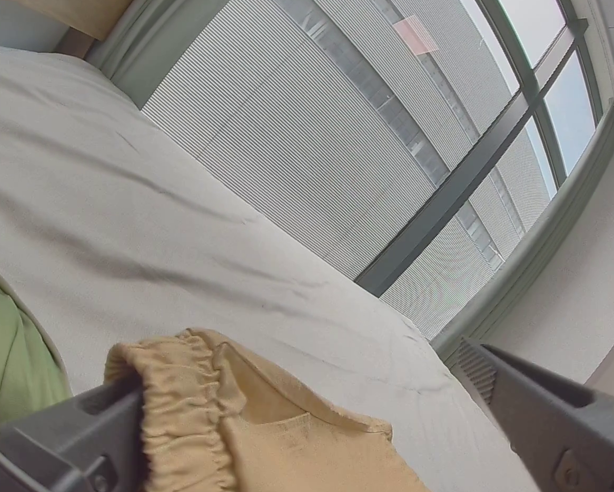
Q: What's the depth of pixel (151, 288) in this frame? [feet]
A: Pixel (151, 288) sits about 1.0 feet away.
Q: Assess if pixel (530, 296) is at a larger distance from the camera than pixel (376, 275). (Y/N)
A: Y
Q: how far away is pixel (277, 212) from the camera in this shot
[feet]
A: It's about 4.0 feet away.
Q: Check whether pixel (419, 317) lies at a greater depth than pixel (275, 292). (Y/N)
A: Y
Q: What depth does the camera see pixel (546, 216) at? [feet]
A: 4.9 feet.
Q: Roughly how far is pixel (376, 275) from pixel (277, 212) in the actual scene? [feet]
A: approx 2.1 feet
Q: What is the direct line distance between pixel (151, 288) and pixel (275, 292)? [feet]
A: It's about 1.0 feet.
